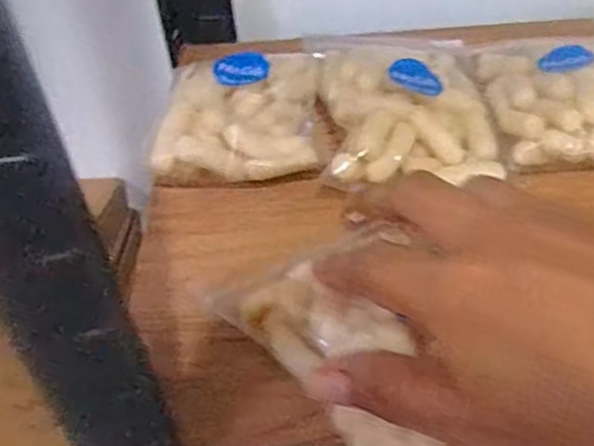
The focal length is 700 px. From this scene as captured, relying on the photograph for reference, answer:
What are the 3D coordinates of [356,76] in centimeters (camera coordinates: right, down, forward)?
(3.0, -7.4, 34.9)

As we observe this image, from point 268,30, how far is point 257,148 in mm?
190

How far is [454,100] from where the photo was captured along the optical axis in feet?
1.141

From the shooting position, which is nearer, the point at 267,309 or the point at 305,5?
the point at 267,309

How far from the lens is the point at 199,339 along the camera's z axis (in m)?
0.281

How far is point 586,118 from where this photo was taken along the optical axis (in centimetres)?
31.9

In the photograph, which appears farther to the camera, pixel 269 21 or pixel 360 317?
pixel 269 21

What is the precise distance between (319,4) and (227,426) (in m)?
0.347

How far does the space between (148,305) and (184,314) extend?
0.65 inches

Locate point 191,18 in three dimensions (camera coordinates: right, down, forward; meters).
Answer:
(-0.065, -0.126, 0.433)

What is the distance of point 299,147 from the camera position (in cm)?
33.0

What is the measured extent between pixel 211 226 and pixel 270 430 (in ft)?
0.360

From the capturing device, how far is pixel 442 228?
8.38 inches

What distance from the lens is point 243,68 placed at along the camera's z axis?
1.186 ft

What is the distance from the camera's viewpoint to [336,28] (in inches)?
20.82

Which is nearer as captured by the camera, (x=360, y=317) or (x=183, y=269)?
(x=360, y=317)

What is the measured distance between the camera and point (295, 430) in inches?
9.89

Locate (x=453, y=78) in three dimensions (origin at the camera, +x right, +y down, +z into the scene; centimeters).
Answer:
(8.3, -7.6, 36.3)

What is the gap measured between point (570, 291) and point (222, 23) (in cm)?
33.7

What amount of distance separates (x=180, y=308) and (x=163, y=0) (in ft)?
0.674

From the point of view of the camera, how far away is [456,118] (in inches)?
13.52

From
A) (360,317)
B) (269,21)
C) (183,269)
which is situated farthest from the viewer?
(269,21)

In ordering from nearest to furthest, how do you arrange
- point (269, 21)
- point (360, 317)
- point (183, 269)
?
1. point (360, 317)
2. point (183, 269)
3. point (269, 21)
